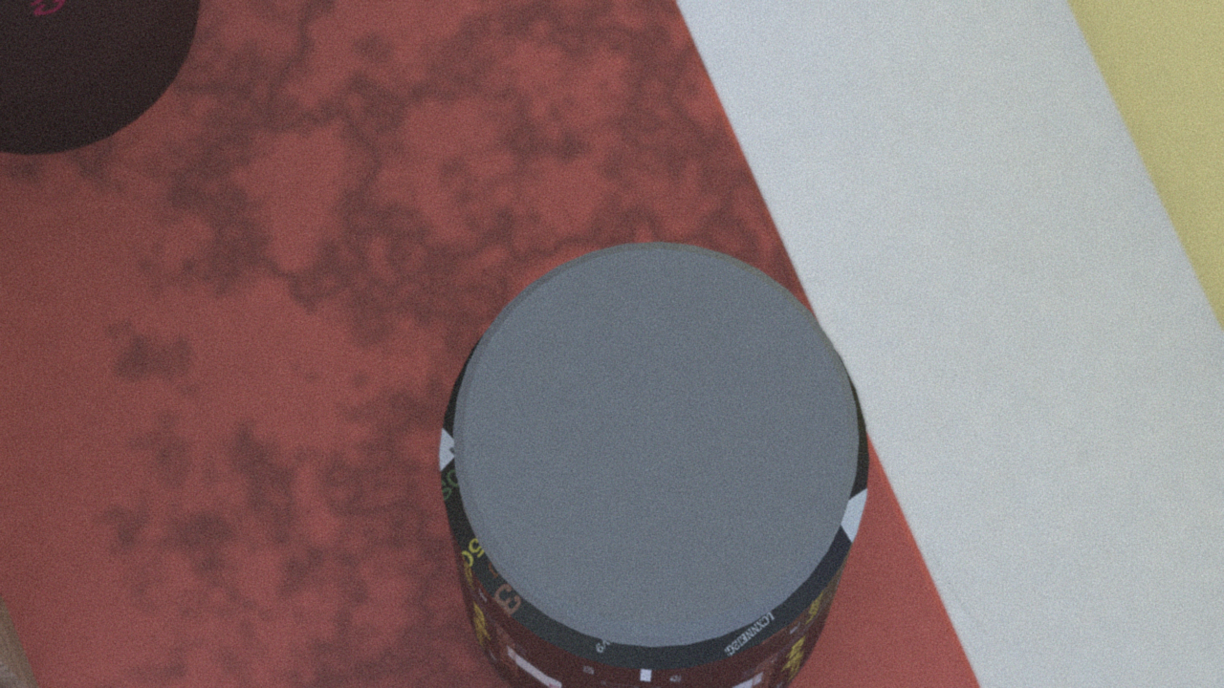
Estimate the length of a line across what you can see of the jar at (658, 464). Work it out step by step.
Actual size ≈ 8.3 cm
Opposite edges: (440, 464), (868, 464)
Apparent size = 868 - 440 = 428 px
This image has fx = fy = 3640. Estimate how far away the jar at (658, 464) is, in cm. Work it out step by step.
Distance from the camera = focal length · actual size / apparent size = 3640 · 8.3 / 428 = 70.6 cm
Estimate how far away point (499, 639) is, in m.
0.747
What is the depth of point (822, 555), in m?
0.693
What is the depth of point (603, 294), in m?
0.696
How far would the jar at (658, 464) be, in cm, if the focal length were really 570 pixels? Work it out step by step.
Distance from the camera = focal length · actual size / apparent size = 570 · 8.3 / 428 = 11.1 cm
